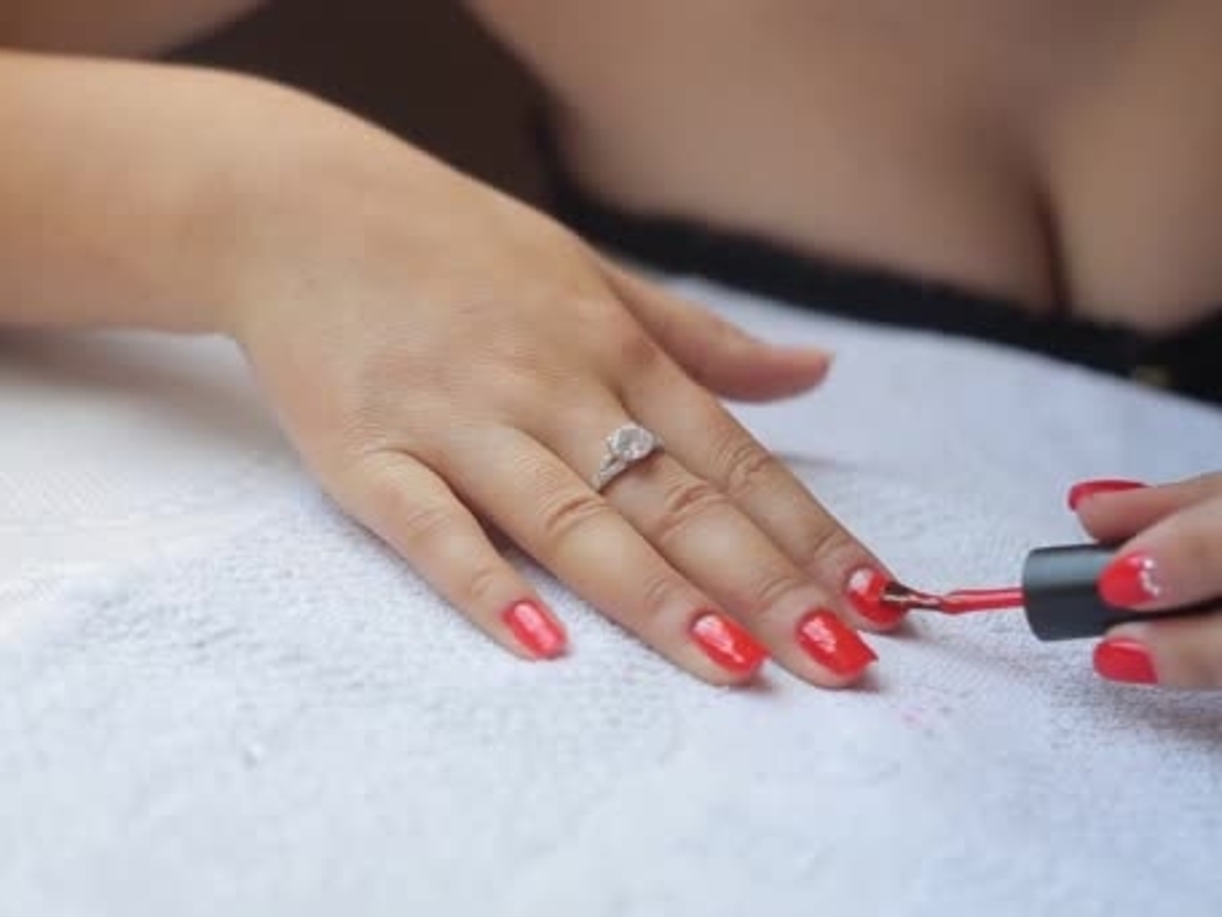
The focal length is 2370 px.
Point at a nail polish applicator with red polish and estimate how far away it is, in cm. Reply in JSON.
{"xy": [1038, 596], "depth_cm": 48.7}
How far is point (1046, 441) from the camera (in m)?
0.623
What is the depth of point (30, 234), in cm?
59.9
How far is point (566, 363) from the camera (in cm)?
55.0
